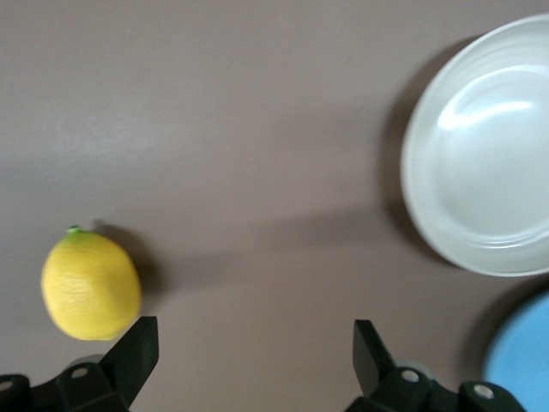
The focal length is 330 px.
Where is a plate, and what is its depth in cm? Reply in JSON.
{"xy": [475, 163], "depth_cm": 27.1}
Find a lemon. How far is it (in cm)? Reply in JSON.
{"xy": [90, 281], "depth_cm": 23.8}
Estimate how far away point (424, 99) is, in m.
0.244
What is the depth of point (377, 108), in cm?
26.7
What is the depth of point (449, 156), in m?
0.269
